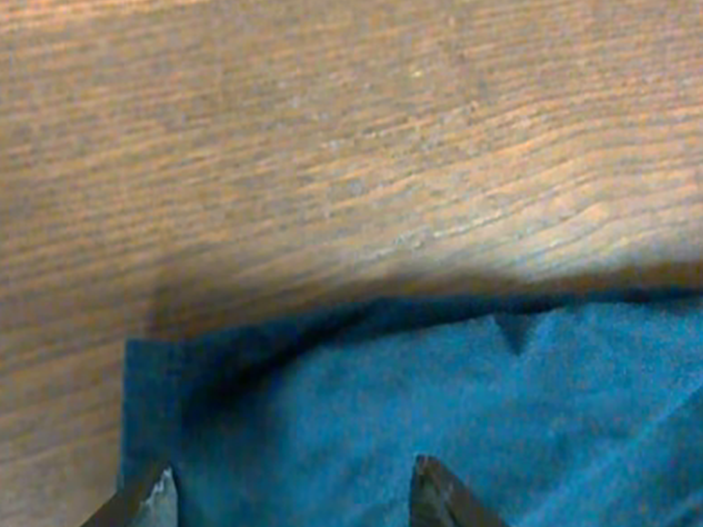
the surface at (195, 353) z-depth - 0.16 m
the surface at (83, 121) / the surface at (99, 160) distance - 0.01 m
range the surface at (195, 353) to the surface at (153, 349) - 0.01 m
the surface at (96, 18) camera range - 0.15 m
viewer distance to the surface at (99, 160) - 0.15 m
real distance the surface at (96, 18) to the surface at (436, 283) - 0.12 m
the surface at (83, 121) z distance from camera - 0.15 m
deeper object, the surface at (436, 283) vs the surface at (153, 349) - the surface at (436, 283)
